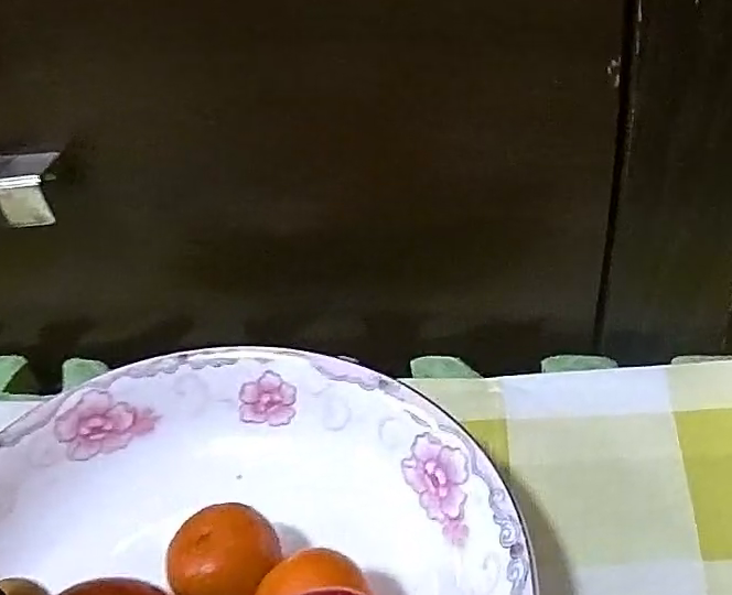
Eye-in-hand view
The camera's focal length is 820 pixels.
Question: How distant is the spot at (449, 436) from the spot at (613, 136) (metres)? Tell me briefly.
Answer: 0.105 m

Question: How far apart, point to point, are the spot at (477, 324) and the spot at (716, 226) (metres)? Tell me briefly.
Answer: About 0.090 m apart.

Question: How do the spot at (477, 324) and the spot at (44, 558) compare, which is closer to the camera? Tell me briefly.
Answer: The spot at (44, 558), it seems.

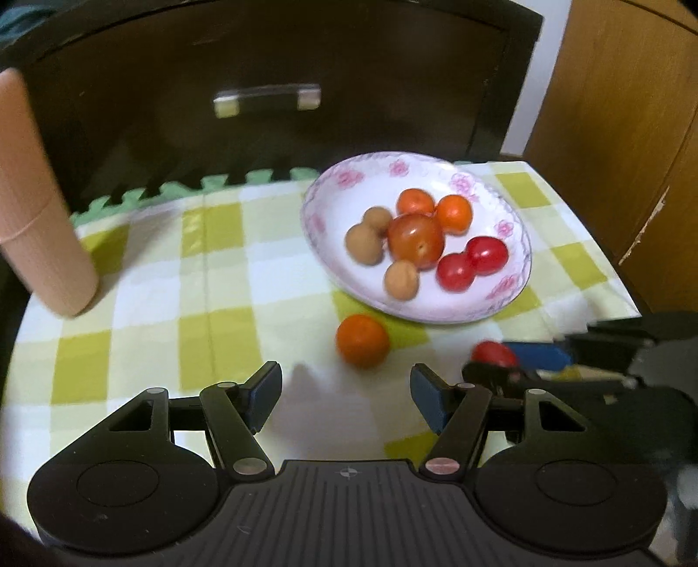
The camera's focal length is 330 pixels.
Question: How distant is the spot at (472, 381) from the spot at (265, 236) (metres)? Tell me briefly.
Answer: 0.191 m

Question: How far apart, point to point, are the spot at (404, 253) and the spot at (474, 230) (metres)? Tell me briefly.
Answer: About 0.095 m apart.

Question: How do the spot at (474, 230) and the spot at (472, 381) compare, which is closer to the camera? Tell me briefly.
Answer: The spot at (472, 381), it seems.

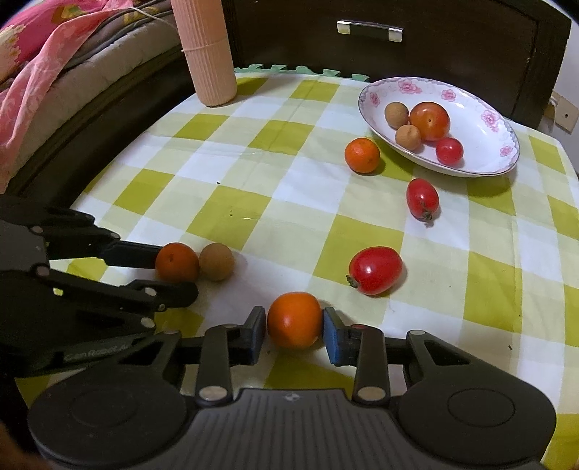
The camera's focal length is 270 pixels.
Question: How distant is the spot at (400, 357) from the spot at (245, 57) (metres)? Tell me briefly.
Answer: 0.503 m

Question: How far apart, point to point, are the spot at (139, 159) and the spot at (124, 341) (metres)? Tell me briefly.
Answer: About 0.263 m apart.

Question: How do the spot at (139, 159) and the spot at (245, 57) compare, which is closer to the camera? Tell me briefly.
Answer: The spot at (139, 159), it seems.

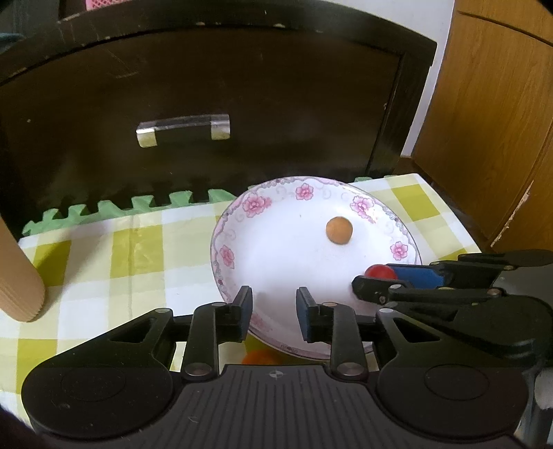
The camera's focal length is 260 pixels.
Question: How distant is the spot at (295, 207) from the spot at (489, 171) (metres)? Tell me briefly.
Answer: 0.633 m

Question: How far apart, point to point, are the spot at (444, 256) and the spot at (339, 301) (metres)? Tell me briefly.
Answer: About 0.153 m apart.

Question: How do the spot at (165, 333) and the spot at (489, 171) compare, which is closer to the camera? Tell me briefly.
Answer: The spot at (165, 333), it seems.

